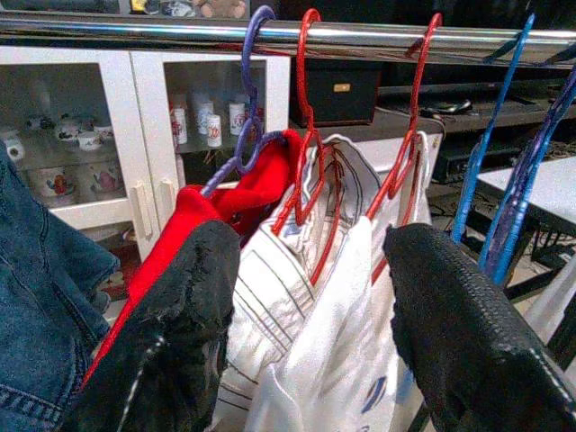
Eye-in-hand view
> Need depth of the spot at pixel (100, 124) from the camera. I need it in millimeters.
Approximately 855 millimeters.
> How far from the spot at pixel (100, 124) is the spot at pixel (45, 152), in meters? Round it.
Approximately 0.15 meters.
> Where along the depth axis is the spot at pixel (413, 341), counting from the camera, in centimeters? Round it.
Approximately 8 centimeters.
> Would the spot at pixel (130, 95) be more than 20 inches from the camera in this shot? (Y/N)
Y.
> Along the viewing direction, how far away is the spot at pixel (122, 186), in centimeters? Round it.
Approximately 92 centimeters.
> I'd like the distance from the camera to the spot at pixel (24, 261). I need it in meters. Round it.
Approximately 0.32 meters.
